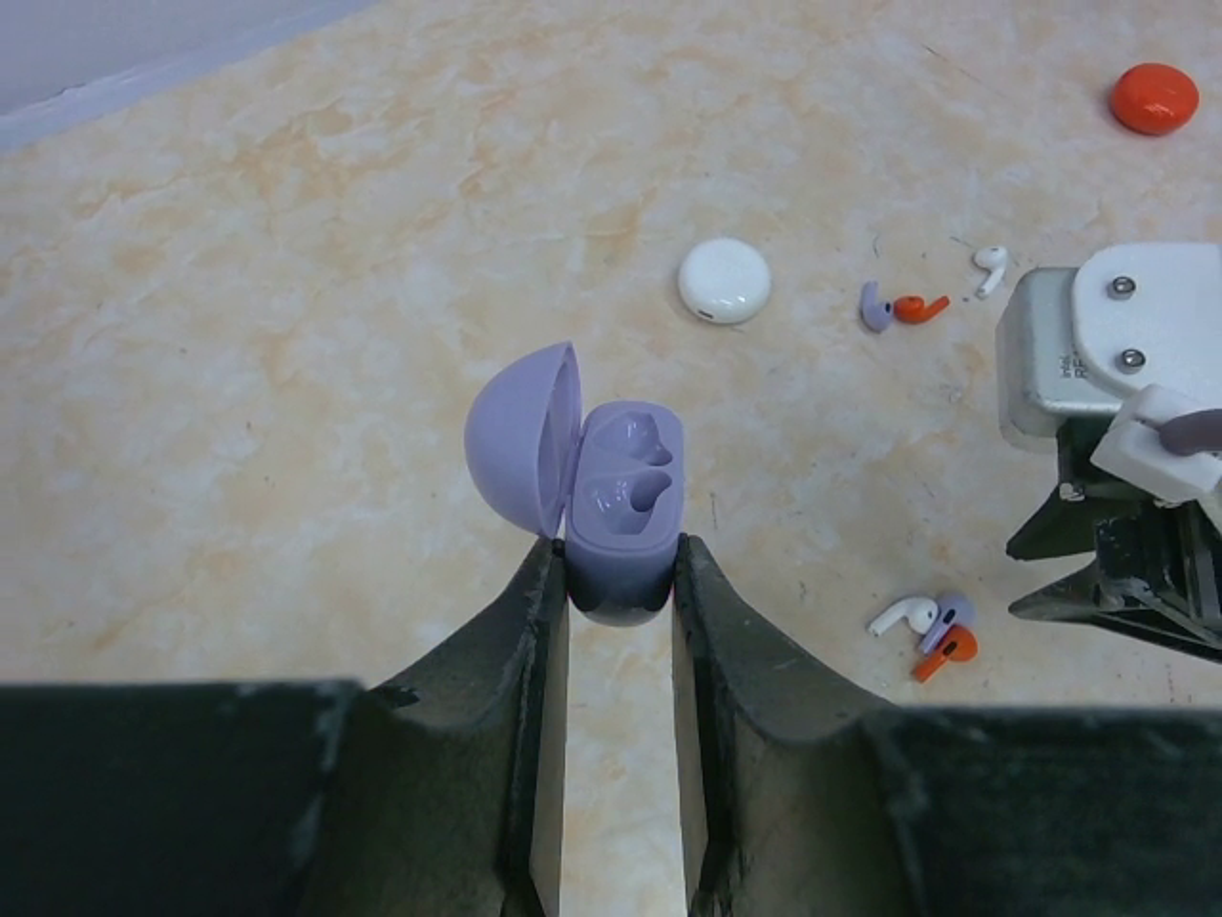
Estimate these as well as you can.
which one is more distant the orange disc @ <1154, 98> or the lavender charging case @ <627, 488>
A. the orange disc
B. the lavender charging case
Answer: A.
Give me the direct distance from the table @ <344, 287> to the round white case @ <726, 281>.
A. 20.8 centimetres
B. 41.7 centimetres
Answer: A.
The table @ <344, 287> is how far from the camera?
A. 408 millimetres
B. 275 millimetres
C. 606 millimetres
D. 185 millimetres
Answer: A.
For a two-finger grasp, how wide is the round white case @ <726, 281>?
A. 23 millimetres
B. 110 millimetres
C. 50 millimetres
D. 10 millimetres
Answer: C.
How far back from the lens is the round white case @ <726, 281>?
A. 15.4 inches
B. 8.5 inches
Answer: A.
